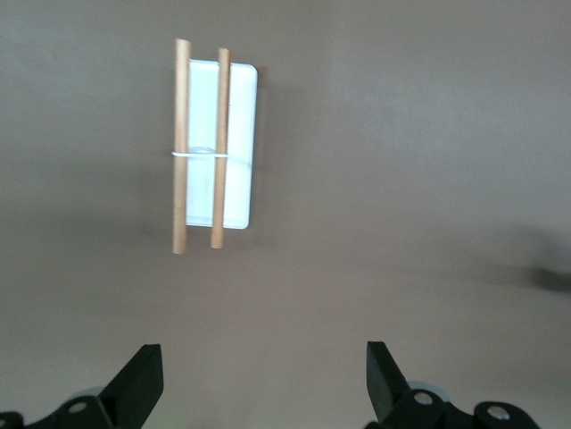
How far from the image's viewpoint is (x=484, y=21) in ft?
1.60

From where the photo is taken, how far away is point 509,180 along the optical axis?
0.54m

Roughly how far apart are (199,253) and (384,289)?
31.0cm

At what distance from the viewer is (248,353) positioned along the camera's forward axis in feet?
1.97

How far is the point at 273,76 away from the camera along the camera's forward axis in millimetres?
495

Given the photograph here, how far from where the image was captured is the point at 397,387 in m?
0.11

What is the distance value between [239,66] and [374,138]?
22.2 cm

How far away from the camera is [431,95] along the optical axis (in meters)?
0.51

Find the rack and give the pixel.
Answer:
(213, 147)

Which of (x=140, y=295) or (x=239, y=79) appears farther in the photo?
(x=140, y=295)

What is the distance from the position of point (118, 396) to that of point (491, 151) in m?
0.58

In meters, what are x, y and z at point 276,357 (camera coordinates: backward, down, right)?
(-0.603, 0.242, -0.021)

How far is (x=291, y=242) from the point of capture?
55.5cm

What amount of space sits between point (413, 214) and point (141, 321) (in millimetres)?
482

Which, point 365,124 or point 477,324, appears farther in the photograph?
point 477,324

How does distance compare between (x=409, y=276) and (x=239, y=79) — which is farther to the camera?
(x=409, y=276)

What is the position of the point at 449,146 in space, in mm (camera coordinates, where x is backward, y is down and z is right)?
(-526, -110, 246)

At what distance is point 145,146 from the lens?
0.51 meters
